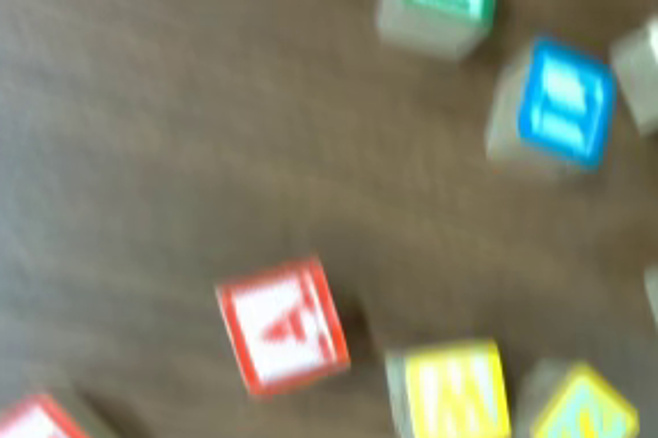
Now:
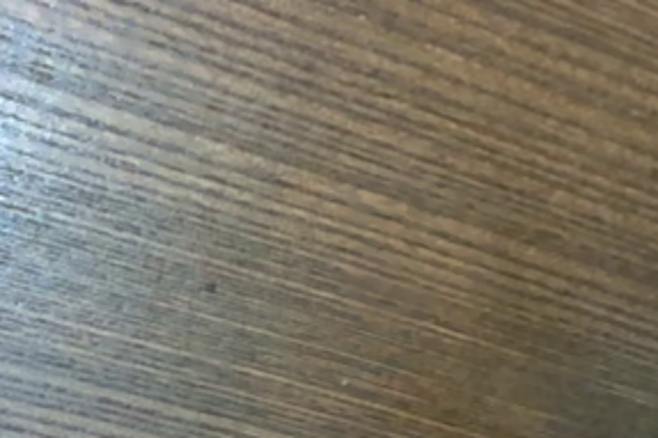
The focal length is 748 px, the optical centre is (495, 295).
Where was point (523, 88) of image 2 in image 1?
[305, 98]
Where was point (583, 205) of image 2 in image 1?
[341, 158]
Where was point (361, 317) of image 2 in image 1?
[222, 216]
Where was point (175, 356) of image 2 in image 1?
[121, 237]
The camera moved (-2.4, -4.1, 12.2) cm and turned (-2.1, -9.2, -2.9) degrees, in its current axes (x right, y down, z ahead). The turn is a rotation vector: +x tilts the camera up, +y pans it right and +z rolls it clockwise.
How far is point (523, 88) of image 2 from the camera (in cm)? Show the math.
In image 1: (305, 98)
Lens distortion: small
Without the rotation = (305, 98) rotated by (2.1, 9.2, 2.9) degrees = (438, 68)
Parallax in x = 438 - 523 = -85 px
Pixels from centre = 438 - 495 = -57 px
Depth = (focal length * move right - pixels from centre * move ahead) / parallax = (748 * (-2.4) - (-57) * 12.2) / (-85) = (-1795.2 - (-695.4)) / (-85) = -1099.8 / (-85) = 12.9 cm
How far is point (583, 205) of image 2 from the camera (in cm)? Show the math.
In image 1: (341, 158)
Lens distortion: small
Without the rotation = (341, 158) rotated by (2.1, 9.2, 2.9) degrees = (470, 128)
Parallax in x = 470 - 583 = -113 px
Pixels from centre = 470 - 495 = -25 px
Depth = (focal length * move right - pixels from centre * move ahead) / parallax = (748 * (-2.4) - (-25) * 12.2) / (-113) = (-1795.2 - (-305)) / (-113) = -1490.2 / (-113) = 13.2 cm
